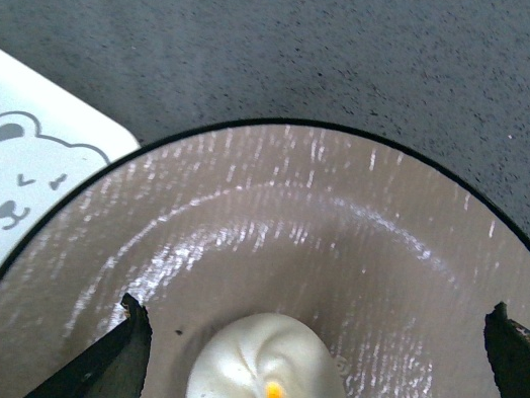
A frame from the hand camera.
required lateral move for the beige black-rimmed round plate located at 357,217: Right
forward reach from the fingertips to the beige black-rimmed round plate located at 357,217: 3.2 in
